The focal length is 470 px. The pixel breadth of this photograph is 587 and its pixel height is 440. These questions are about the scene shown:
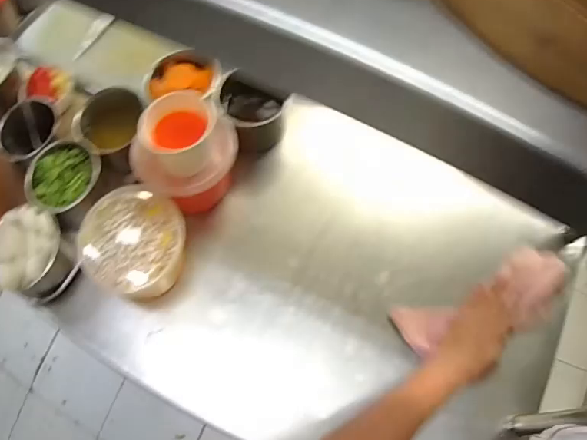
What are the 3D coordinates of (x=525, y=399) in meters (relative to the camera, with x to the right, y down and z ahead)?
(0.325, 0.264, 0.585)

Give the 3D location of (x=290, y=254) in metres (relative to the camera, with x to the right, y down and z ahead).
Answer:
(-0.005, 0.049, 0.681)

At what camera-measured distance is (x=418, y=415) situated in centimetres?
48.2

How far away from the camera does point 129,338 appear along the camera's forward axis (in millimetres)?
627

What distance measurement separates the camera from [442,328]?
624mm

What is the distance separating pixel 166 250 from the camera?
58.5 centimetres

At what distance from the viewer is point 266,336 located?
62.8 cm

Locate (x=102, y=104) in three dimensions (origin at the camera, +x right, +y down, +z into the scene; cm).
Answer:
(-29.6, -17.0, 66.1)

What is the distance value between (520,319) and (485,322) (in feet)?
0.27

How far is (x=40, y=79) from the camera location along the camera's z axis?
0.70 metres

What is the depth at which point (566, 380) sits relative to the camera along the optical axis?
4.526ft

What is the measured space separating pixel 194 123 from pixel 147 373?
33.9 cm

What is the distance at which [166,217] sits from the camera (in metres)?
0.60

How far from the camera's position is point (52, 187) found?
2.009 ft
